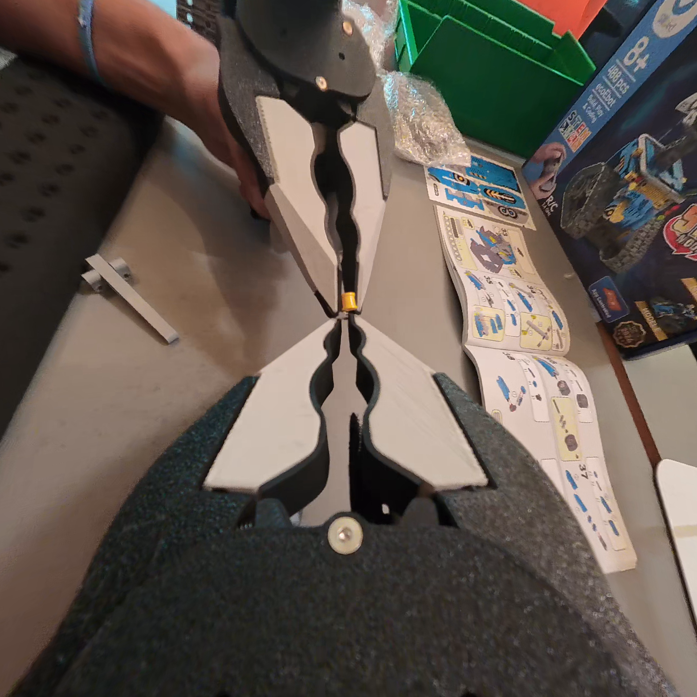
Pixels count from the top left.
### What's nearer the camera in this picture, the yellow bush @ (347, 300) or the open instruction booklet @ (528, 358)? Use a full sentence.
From the camera's viewpoint, the closer of the yellow bush @ (347, 300) and the open instruction booklet @ (528, 358) is the yellow bush.

### Need the camera-distance difference: the grey bracket @ (128, 298) minus the point at (547, 489). Measure in inches. Round it. Use a full sentence.
Measured from the camera, the grey bracket @ (128, 298) sits behind the point at (547, 489) by 5 inches.

### What's the depth of the point at (3, 50) in this frame in inches? Round it. Use a full sentence.
The distance between the lens and the point at (3, 50) is 9 inches.

### How far does the camera sit from the kit box @ (622, 188) in inches? Round it. Use a full sentence.
The camera is separated from the kit box @ (622, 188) by 13 inches.

### Range to the point at (658, 657) in inches? Round it. Use a full sentence.
From where the picture was taken, the point at (658, 657) is about 8 inches away.

### I need the actual distance from the yellow bush @ (347, 300) to the open instruction booklet @ (528, 358), not the on-screen one. Measure in inches. Round it. Use a full sentence.
The actual distance between the yellow bush @ (347, 300) and the open instruction booklet @ (528, 358) is close to 9 inches.

### Depth of the point at (214, 90) from the viewer in inches? Round it. Use a full sentence.
In this image, the depth of the point at (214, 90) is roughly 7 inches.

